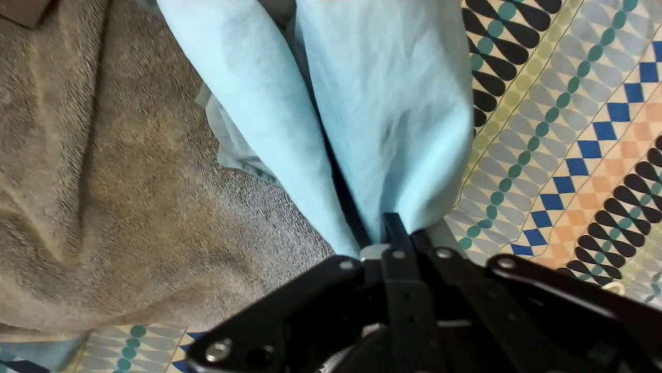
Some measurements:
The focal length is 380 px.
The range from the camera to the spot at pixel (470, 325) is 9.5 cm.
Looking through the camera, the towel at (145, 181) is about 33.9 cm away.
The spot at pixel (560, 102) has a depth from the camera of 43.2 cm.
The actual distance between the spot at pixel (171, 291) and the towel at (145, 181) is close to 12.2 cm.
